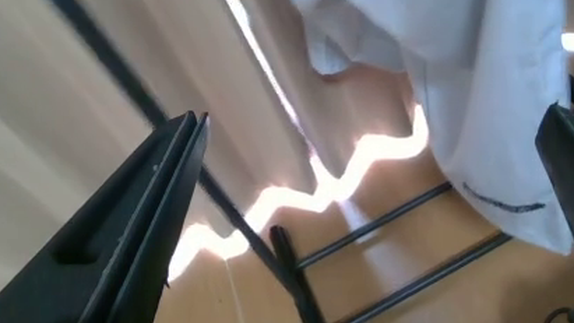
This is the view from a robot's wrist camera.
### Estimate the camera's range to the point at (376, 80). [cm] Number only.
89.8

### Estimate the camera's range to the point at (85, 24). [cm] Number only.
41.9

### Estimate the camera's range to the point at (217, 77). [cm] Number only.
77.5

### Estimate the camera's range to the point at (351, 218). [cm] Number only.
94.4

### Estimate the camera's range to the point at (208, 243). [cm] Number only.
103.7

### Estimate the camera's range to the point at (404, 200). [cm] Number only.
92.6

